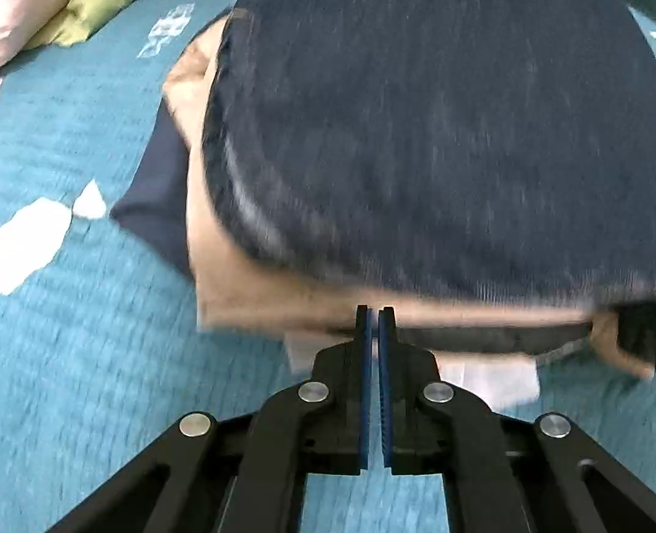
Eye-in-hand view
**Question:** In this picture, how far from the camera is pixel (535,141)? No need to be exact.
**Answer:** 11 centimeters

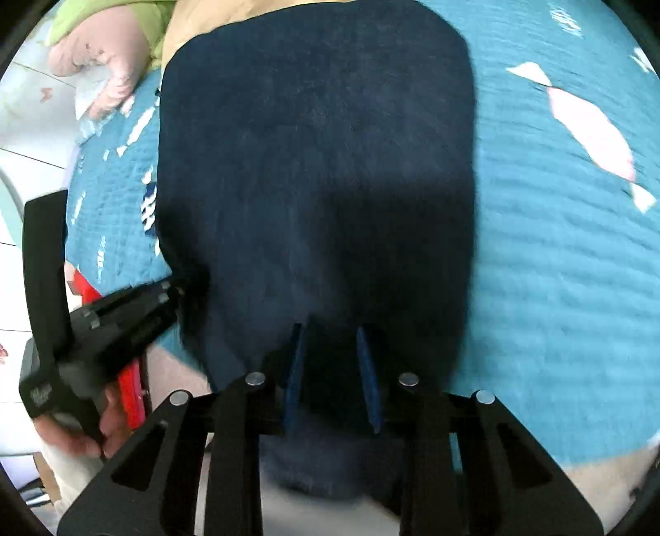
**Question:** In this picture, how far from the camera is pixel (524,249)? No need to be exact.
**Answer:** 13 centimeters

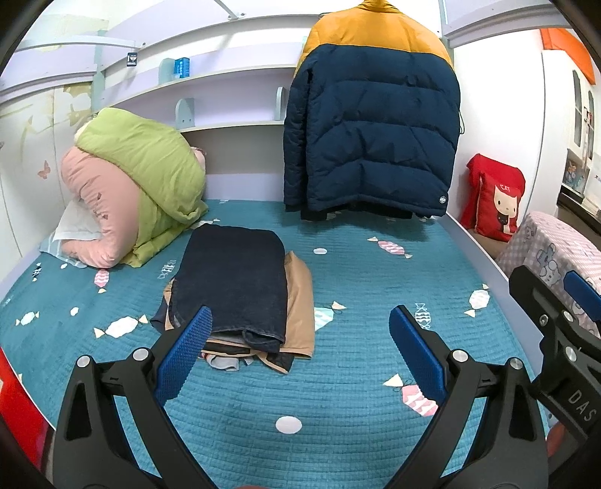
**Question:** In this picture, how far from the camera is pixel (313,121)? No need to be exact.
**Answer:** 59 centimeters

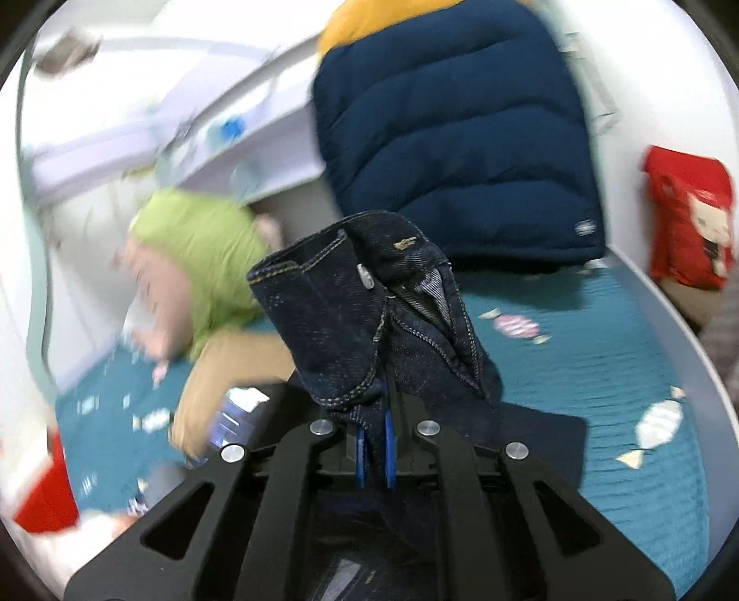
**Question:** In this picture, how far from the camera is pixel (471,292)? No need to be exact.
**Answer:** 72 centimeters

